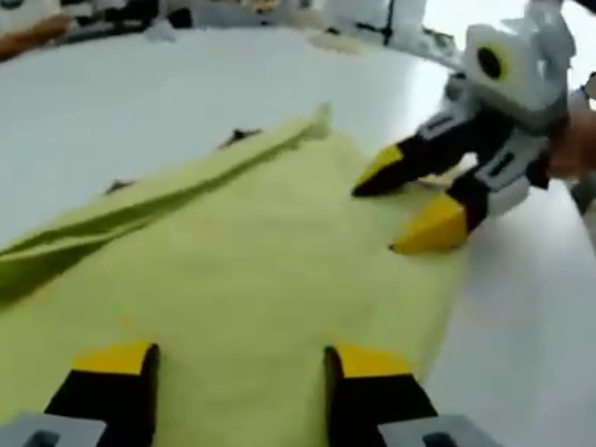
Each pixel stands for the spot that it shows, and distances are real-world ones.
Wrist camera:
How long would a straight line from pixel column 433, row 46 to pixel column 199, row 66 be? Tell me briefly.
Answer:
Looks like 3482 mm.
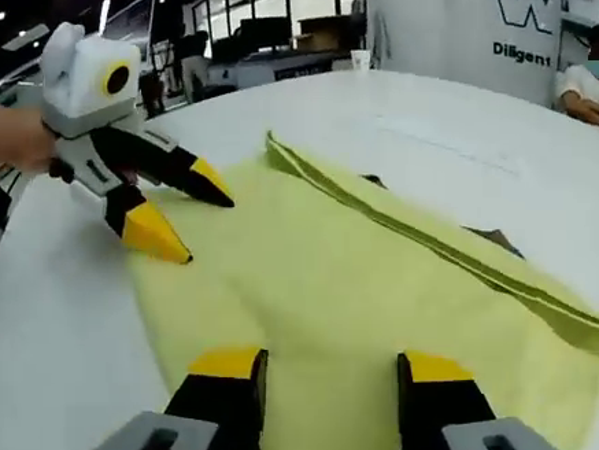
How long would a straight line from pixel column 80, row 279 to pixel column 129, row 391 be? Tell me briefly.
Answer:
Looks like 119 mm.
